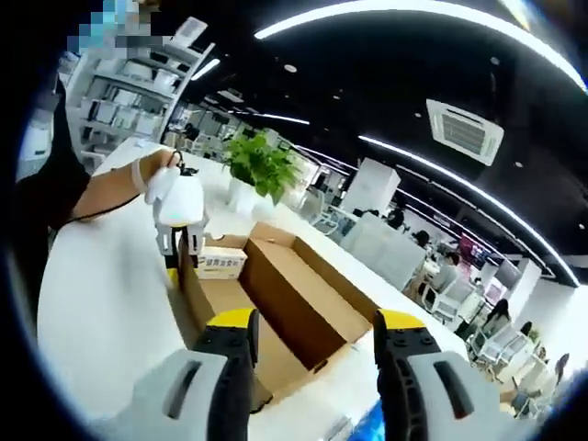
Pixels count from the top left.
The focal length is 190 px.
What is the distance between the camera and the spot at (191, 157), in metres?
About 1.323m
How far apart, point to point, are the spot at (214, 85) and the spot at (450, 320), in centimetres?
About 678.3cm
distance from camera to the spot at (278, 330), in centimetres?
About 31.5cm
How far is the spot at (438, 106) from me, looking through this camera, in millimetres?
About 1487mm
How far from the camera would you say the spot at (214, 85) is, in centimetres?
About 365.4cm
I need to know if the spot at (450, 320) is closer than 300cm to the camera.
Yes
